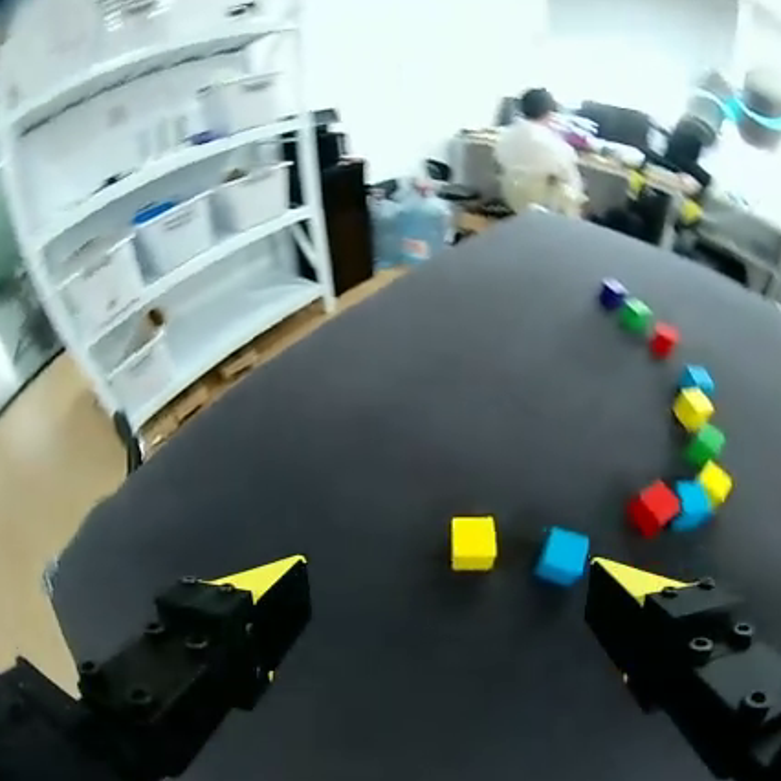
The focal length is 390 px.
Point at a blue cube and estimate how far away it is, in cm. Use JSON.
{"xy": [561, 565], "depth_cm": 25.2}
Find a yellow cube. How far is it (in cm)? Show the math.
Position in the image: (475, 547)
Edge pixels: (473, 517), (473, 571)
Size in pixels = 571 − 517 = 54 px
True size ≈ 4.0 cm
Distance = focal length × true size / size in pixels = 390 × 4.0 / 54 = 28.9 cm
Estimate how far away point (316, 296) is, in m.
1.708
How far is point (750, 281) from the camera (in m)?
2.092
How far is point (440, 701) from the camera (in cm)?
21.2
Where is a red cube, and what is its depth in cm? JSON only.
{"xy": [655, 506], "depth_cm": 28.0}
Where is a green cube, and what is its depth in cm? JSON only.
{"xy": [704, 450], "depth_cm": 32.8}
